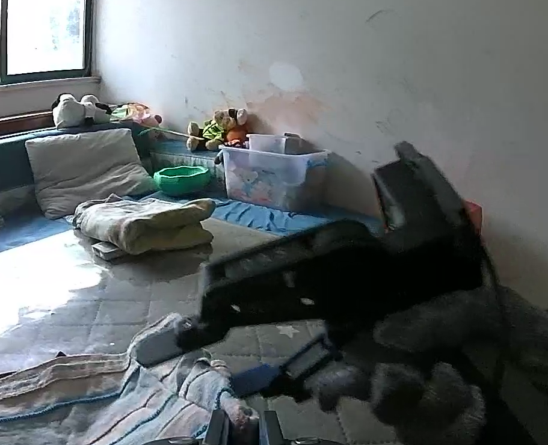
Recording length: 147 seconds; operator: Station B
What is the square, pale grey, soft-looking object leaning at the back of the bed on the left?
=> A cushion or pillow
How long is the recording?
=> The recording is 147 seconds long.
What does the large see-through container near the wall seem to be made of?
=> It seems to be made of clear plastic.
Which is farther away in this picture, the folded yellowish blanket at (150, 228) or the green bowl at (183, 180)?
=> the green bowl
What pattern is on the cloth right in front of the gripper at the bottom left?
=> The cloth has stripes on it.
